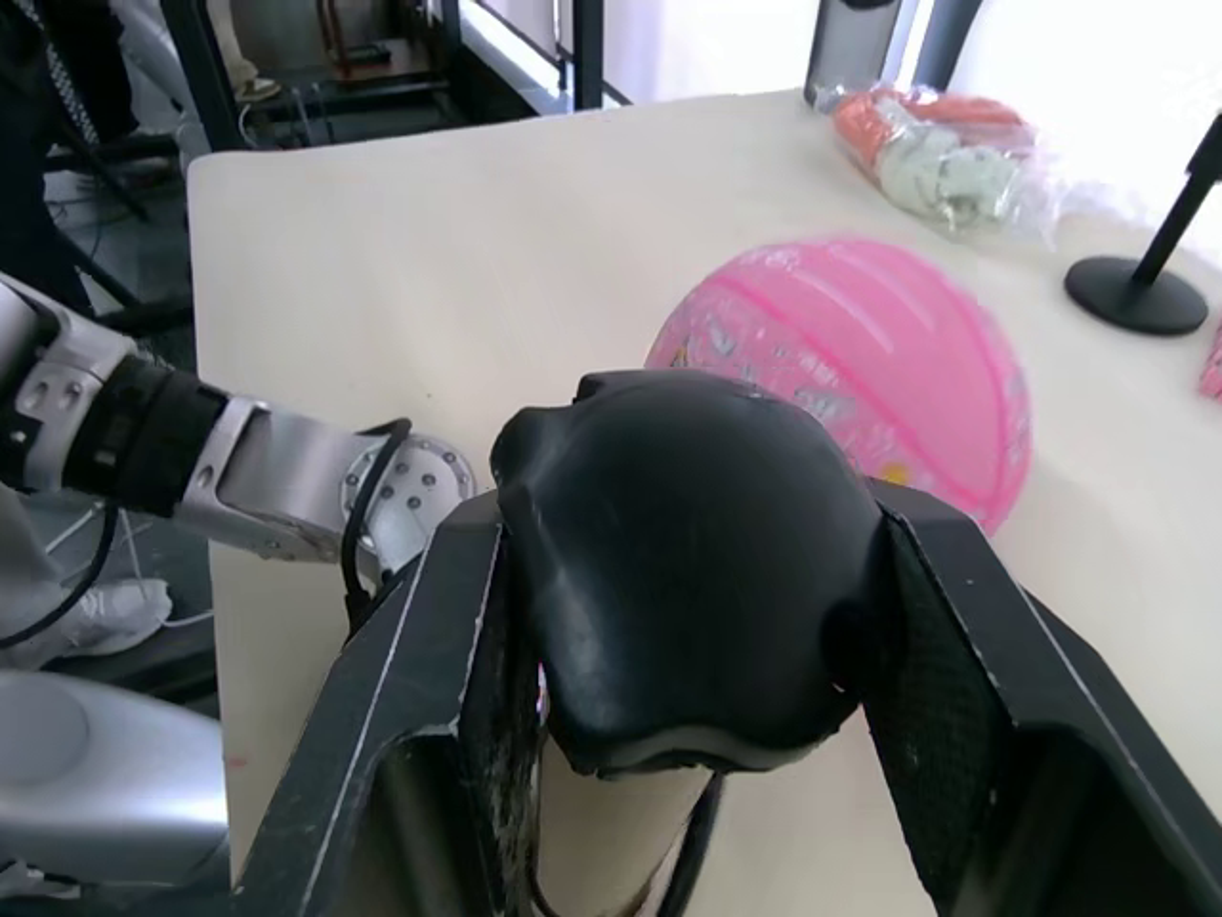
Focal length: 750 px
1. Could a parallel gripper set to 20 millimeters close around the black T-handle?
no
